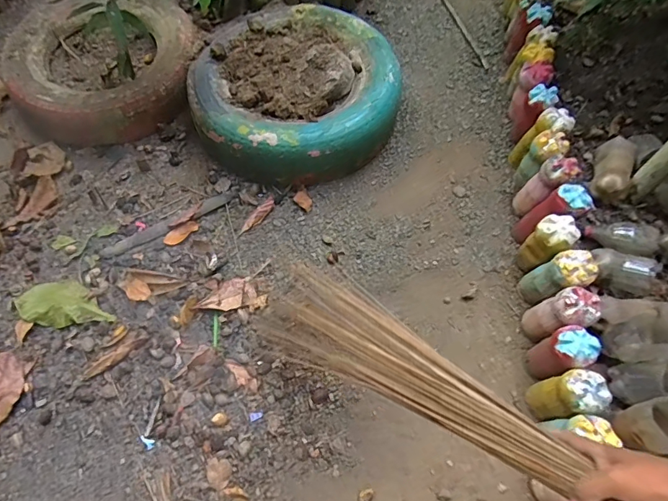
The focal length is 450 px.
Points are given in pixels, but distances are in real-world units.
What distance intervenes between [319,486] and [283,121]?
3.131 feet

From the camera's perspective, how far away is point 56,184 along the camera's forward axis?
1.309 meters

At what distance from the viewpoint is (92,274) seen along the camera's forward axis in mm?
1181

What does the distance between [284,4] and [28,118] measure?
0.932 meters

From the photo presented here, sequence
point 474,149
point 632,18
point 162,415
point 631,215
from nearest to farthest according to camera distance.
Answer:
point 162,415, point 631,215, point 474,149, point 632,18

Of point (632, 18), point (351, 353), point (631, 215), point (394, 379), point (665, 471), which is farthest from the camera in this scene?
point (632, 18)

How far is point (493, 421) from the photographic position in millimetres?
527

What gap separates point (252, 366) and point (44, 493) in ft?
1.790

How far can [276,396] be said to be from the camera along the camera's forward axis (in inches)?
42.71

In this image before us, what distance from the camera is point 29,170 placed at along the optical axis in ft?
4.348

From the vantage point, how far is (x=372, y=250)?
1.300m

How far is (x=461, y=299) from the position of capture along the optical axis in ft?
4.163

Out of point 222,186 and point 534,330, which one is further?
point 222,186

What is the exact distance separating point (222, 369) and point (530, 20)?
4.716 feet

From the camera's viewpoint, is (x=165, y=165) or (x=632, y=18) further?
(x=632, y=18)

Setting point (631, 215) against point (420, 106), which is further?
point (420, 106)

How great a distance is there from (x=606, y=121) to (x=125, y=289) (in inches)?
58.81

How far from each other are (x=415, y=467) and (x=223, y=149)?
98.1cm

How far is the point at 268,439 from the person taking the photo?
1.039 m

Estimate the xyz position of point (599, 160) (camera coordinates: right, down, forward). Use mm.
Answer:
(734, -251, 1348)

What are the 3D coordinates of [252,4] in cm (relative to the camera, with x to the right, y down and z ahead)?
(-28.6, -84.8, 152.4)

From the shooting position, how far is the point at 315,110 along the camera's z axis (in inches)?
51.94

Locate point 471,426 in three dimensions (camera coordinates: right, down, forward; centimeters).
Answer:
(15.6, 20.4, 54.1)
